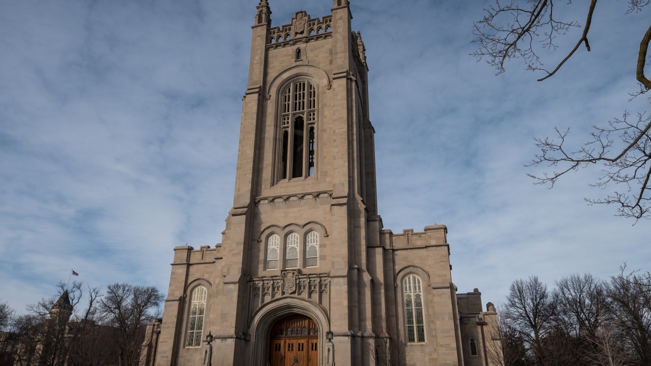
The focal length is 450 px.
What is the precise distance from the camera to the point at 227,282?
2607 cm

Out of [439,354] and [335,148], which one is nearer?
[439,354]

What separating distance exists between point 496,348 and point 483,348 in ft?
2.37

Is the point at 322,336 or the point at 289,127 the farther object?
the point at 289,127

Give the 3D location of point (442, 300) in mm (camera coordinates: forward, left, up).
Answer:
(24837, -6437, -6481)

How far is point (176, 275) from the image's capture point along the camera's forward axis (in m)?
29.5

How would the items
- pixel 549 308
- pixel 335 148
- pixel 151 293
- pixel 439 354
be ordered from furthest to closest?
pixel 151 293 → pixel 549 308 → pixel 335 148 → pixel 439 354

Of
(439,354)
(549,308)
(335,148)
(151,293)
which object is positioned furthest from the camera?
(151,293)

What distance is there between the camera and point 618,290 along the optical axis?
37.6 metres

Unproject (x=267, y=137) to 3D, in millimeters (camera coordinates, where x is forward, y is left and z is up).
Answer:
(31661, 4082, 3177)

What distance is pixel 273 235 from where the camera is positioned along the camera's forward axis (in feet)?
92.7

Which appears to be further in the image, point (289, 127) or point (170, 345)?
point (289, 127)

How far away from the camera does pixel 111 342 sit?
50.6 m

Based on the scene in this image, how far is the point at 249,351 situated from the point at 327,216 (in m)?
8.93

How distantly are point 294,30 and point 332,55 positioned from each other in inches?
180

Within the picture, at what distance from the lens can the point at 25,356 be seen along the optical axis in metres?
55.0

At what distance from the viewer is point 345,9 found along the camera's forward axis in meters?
34.9

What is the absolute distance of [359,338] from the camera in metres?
23.8

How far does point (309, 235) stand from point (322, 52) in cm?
1448

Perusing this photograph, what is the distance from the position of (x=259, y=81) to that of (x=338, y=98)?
6778 mm

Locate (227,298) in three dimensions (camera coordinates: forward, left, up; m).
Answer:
(25.56, 5.55, -6.55)

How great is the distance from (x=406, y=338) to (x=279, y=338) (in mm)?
7231

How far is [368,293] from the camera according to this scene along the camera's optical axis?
24.9 m
